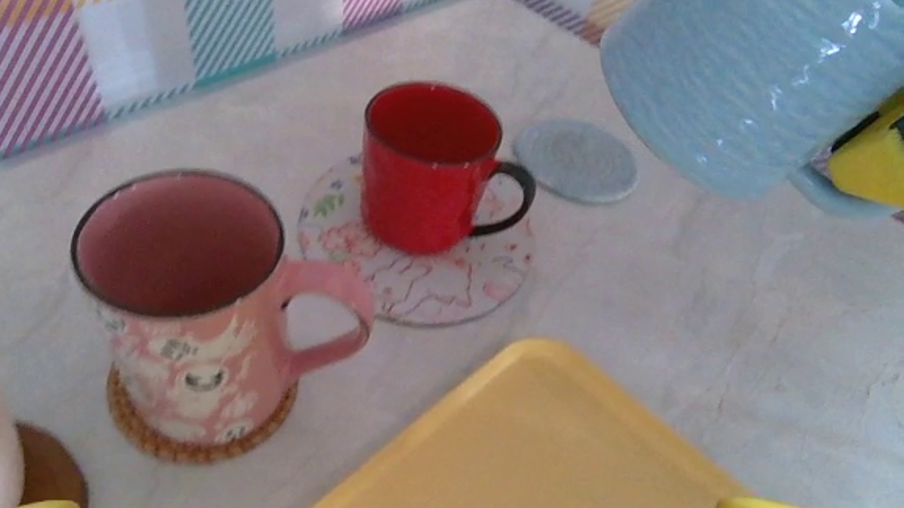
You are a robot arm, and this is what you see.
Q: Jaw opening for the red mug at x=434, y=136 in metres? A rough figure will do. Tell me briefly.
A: Looks like 0.10 meters.
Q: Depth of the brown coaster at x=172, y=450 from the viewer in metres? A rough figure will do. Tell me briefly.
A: Somewhere near 0.33 meters.
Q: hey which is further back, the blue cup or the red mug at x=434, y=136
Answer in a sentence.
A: The red mug lies farther out.
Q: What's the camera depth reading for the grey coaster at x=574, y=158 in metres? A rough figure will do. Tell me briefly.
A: Roughly 0.53 meters from the viewpoint.
